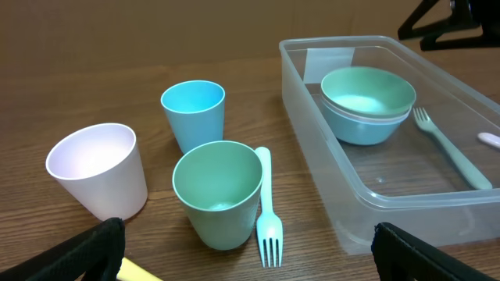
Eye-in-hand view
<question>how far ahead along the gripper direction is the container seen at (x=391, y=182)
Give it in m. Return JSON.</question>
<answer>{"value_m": 0.183}</answer>
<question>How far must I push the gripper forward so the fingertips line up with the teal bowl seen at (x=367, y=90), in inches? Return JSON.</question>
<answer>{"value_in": 12.6}</answer>
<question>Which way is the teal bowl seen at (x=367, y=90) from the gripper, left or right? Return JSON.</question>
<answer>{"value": "right"}</answer>
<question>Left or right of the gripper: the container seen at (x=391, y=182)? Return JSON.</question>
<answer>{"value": "right"}</answer>
